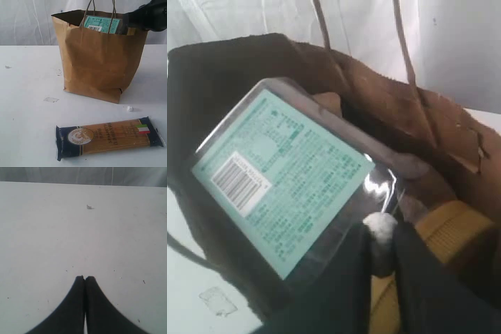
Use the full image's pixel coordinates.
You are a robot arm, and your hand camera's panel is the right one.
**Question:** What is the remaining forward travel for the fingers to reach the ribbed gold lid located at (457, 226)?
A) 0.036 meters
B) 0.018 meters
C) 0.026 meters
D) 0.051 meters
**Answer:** A

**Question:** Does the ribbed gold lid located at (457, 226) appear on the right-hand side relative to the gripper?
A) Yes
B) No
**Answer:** A

